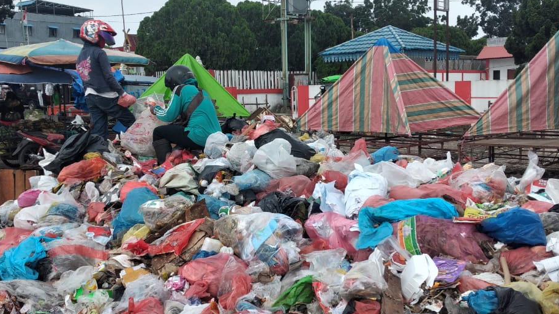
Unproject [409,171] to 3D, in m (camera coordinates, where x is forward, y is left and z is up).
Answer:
(5.04, -1.15, -0.13)

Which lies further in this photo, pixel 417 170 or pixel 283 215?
pixel 417 170

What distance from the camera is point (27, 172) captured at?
20.8 ft

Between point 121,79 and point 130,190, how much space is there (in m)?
8.03

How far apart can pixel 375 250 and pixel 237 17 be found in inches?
950

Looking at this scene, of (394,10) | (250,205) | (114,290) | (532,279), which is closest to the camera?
(532,279)

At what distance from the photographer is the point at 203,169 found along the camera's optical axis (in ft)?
17.9

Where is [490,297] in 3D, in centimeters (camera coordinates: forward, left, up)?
(274, -102, -68)

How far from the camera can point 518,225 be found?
3.41m

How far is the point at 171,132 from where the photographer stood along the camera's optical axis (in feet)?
20.4

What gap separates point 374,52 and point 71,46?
16.6ft

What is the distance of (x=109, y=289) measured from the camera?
3.75 meters

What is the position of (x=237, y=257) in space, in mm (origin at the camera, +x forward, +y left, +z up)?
(3849, 286, -680)

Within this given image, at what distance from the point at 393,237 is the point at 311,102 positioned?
14728mm

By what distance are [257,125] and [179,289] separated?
324 cm

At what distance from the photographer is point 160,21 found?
26.8 m

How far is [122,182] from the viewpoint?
547 cm

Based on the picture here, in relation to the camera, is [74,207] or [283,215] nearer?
[283,215]

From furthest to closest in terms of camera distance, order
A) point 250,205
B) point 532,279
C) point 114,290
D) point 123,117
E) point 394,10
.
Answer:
point 394,10 > point 123,117 > point 250,205 > point 114,290 > point 532,279

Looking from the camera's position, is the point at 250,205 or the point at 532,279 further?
the point at 250,205

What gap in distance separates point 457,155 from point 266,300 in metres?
4.28

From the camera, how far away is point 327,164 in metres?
5.22

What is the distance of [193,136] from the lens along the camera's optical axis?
6.16m
